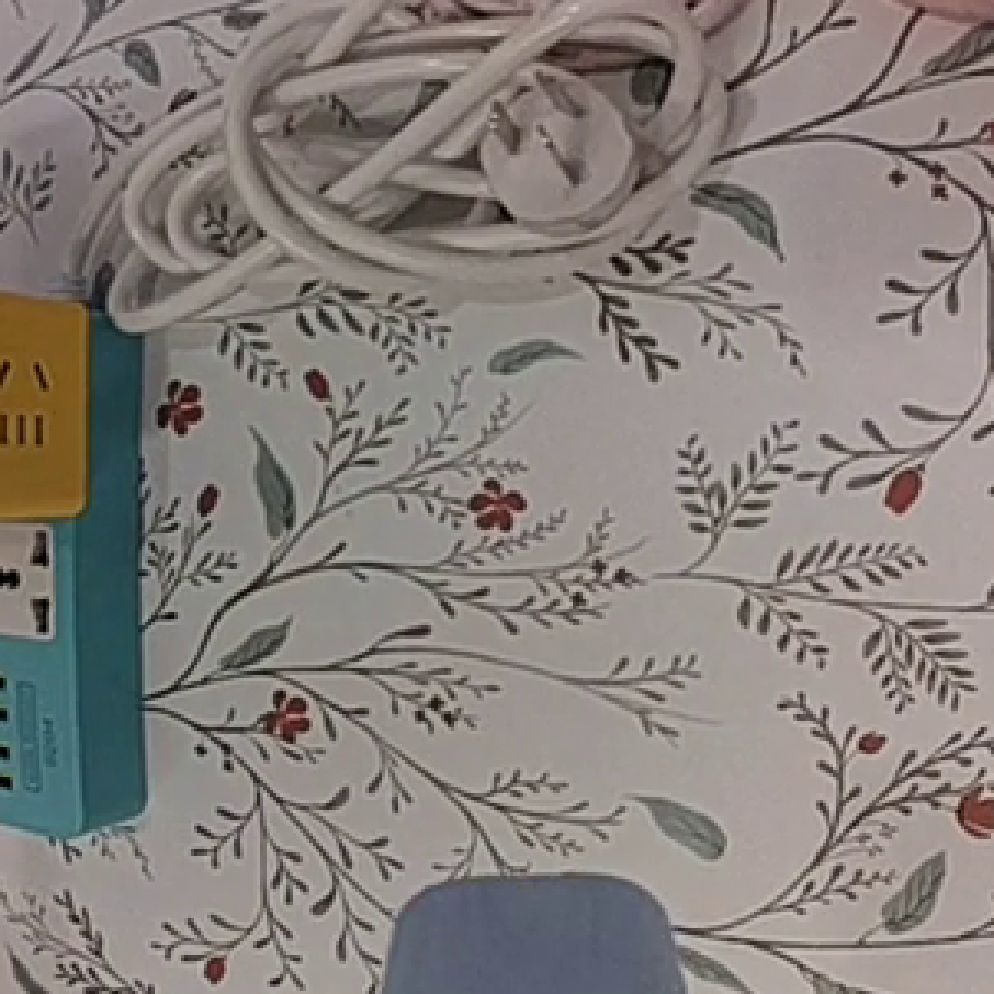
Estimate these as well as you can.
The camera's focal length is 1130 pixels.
**I'm about to grab the plug at 557,146. How wide is it? Answer in meters. Digits only.**
0.032

**Estimate the distance between the camera and the small adapter at 51,646. Answer in meters. Digits only.**
0.306

**Estimate the distance between the camera and the plug at 557,146. Answer in meters. Digits only.**
0.234

